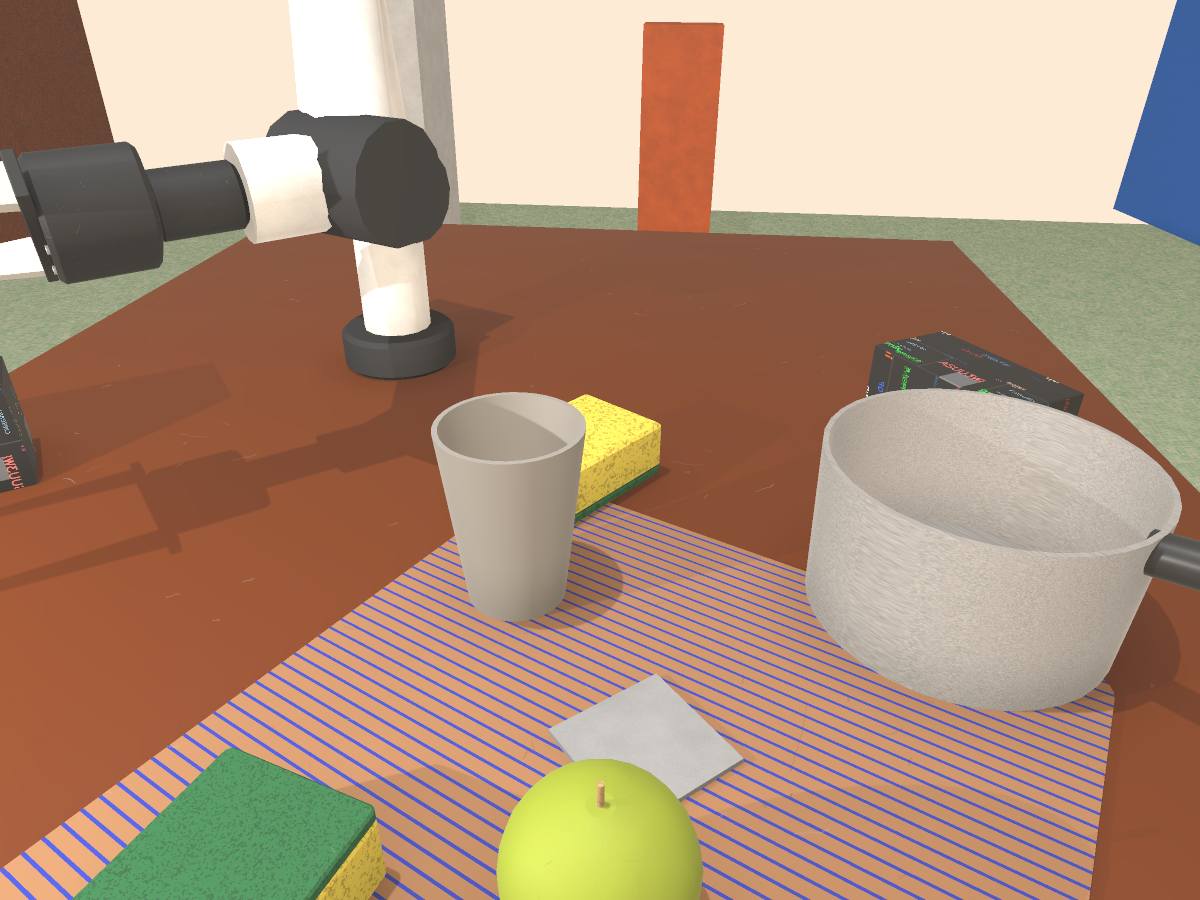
Quick one: depth of the point at (471, 426)? -> About 46.3 cm
how far is it the tile at (650, 737) to the cup at (512, 498) -> About 13.0 cm
The cup at (512, 498) is how far from the camera? -> About 41.1 cm
Check: the pot at (976, 592) nearer than 60 cm to camera? -> Yep
Estimate how far from the lens the point at (337, 216) is. -> About 50.7 cm
From where this photo was taken, how far away is the tile at (650, 737)? -> About 38.9 cm
How far does the camera sit from the point at (240, 810)? -> About 31.1 cm
